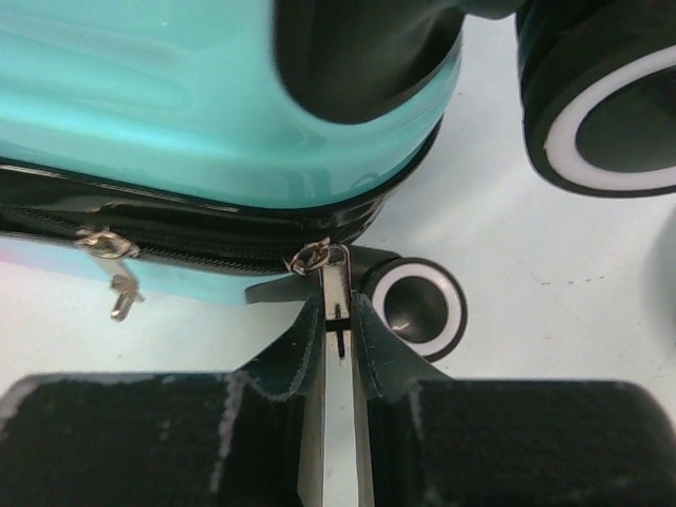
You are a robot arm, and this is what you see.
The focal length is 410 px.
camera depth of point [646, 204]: 13.1 in
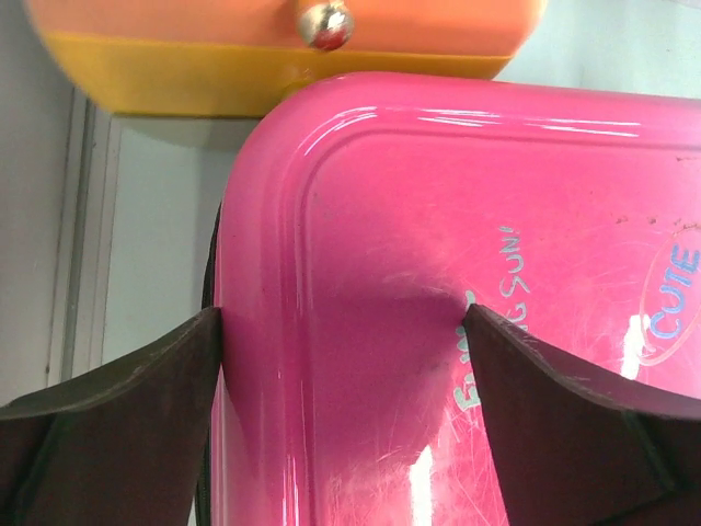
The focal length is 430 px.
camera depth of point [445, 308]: 5.6 in
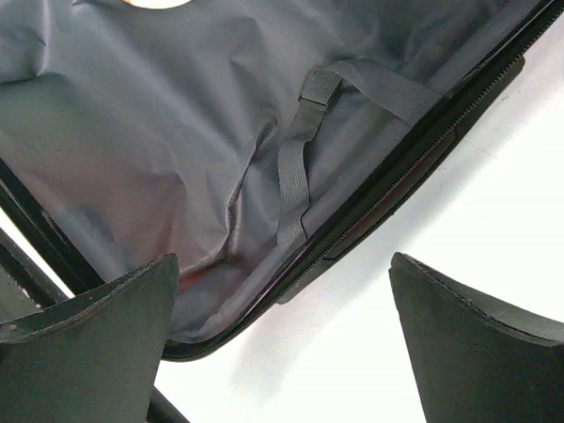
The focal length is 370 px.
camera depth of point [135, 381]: 4.2 in
